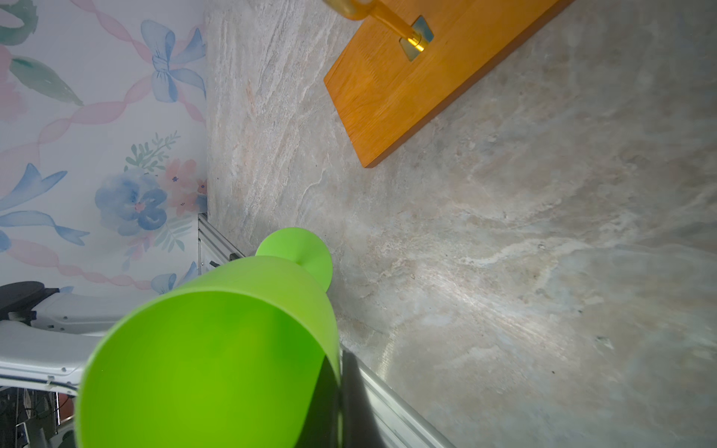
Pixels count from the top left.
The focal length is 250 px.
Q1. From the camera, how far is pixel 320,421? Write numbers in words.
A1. Six centimetres.

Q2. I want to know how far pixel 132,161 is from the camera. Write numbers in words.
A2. Fifty-seven centimetres.

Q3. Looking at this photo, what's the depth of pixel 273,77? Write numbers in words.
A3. Forty-one centimetres.

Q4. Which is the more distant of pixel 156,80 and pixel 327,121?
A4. Pixel 156,80.

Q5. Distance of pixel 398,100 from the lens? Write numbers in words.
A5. Twenty-five centimetres.

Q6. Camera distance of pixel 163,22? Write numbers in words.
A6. Fifty-three centimetres.

